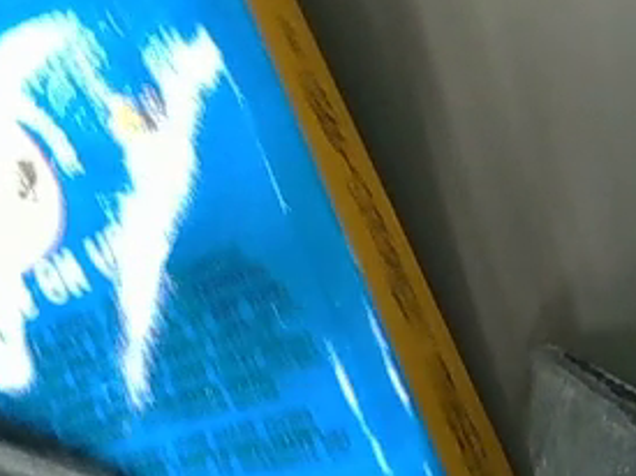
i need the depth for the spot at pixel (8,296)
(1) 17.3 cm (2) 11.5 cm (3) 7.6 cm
(1)
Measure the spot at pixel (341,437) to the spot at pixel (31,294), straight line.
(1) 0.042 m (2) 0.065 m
(2)
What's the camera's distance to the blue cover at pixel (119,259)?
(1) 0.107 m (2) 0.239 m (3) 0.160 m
(3)
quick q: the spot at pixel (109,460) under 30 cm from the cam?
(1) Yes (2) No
(1)
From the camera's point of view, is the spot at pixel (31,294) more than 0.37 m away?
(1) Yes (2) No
(2)
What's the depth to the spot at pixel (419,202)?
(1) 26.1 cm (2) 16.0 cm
(2)
